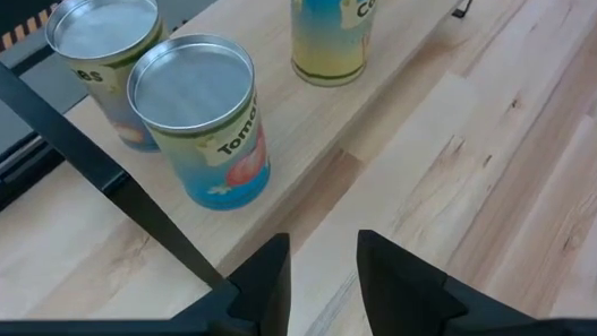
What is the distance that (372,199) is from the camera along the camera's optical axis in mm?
318

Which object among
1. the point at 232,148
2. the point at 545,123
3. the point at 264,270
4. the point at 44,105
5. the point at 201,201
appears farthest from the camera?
the point at 545,123

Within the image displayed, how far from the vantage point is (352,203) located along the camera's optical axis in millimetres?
316

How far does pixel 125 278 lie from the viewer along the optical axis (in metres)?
0.28

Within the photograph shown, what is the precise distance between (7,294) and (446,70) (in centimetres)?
45.1

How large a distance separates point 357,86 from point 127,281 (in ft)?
0.81

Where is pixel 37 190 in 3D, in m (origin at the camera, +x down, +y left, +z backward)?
(0.021, 0.237, -0.324)

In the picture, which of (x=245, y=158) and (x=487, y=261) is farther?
(x=487, y=261)

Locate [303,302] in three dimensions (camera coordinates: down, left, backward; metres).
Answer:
(0.103, -0.003, -0.274)

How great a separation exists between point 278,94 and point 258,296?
0.875 feet

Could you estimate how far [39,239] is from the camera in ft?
0.99

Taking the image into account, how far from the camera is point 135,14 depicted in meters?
0.23

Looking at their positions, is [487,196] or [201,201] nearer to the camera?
[201,201]

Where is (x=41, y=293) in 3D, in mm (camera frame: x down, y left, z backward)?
(99, 203, -278)

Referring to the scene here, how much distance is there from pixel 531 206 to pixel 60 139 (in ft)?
1.12

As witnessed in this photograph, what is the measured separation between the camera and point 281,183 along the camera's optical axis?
10.80 inches

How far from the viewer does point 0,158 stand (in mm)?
329

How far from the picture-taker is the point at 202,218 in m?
0.26

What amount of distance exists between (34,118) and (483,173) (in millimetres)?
328

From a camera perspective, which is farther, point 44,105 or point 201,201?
point 201,201

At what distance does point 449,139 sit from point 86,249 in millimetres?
335

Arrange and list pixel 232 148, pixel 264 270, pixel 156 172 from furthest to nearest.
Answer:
pixel 156 172, pixel 232 148, pixel 264 270

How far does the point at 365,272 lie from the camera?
0.09 meters
